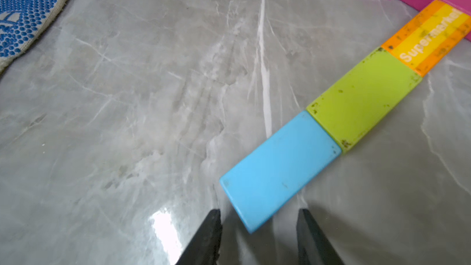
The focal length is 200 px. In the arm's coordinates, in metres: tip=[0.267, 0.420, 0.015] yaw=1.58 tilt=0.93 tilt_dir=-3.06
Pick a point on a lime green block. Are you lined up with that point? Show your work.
Lime green block: at (350, 107)
Going straight down, the gripper lands at: (260, 220)
Gap right in the image: about 0.049 m
Gap up in the image: about 0.051 m
Image right, in the arm's axes = (cos(yaw), sin(yaw)) = (cos(1.58), sin(1.58)) = (-0.009, 1.000)
Image up, in the arm's axes = (-sin(yaw), cos(yaw)) = (-1.000, -0.009)
Move = gap right * image right + gap up * image up = 0.049 * (-0.009, 1.000) + 0.051 * (-1.000, -0.009) = (-0.051, 0.049) m
Goal = tip + move = (0.267, 0.420) + (-0.051, 0.049) = (0.216, 0.469) m
Length of the move = sqrt((-0.051)^2 + 0.049^2) = 0.071 m
Lined up (within 0.02 m)? 0.071 >= 0.02, so no
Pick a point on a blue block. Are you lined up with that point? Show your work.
Blue block: at (275, 171)
Going straight down, the gripper lands at: (260, 220)
Gap right in the image: about 0.008 m
Gap up in the image: about 0.020 m
Image right, in the arm's axes = (cos(yaw), sin(yaw)) = (cos(1.58), sin(1.58)) = (-0.009, 1.000)
Image up, in the arm's axes = (-sin(yaw), cos(yaw)) = (-1.000, -0.009)
Move = gap right * image right + gap up * image up = 0.008 * (-0.009, 1.000) + 0.020 * (-1.000, -0.009) = (-0.020, 0.008) m
Goal = tip + move = (0.267, 0.420) + (-0.020, 0.008) = (0.247, 0.428) m
Length of the move = sqrt((-0.020)^2 + 0.008^2) = 0.022 m
Lined up (within 0.02 m)? 0.022 >= 0.02, so no
